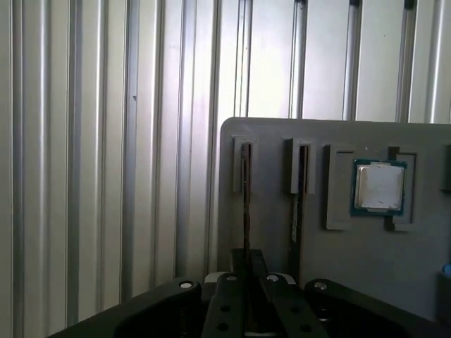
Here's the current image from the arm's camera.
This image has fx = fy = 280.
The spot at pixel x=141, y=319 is 11.5 cm above the work surface.
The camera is 20.1 cm above the work surface.
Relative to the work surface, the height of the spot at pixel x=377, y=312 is 11.8 cm.
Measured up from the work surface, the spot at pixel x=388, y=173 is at 1.9 cm.
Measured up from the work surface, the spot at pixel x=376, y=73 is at 0.0 cm.
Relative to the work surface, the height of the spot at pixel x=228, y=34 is 0.0 cm.
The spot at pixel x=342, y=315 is 11.0 cm above the work surface.
